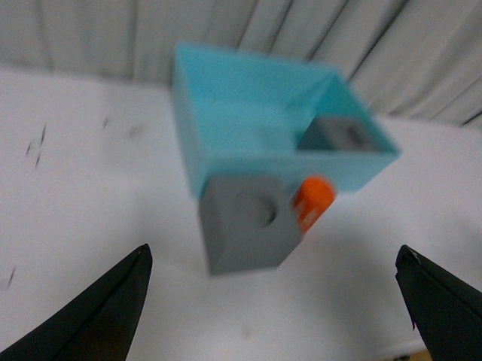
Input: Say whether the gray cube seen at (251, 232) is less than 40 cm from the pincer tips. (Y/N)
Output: Y
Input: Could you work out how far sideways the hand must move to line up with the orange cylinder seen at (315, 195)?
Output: Right 83 mm
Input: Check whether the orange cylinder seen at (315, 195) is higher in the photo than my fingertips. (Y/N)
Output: Y
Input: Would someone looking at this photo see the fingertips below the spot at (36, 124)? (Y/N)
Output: Y
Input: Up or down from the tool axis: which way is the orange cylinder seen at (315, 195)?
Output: Down
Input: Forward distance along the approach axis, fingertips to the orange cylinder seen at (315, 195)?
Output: 234 mm
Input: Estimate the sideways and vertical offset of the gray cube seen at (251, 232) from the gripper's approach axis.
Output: Right 3 mm and down 132 mm
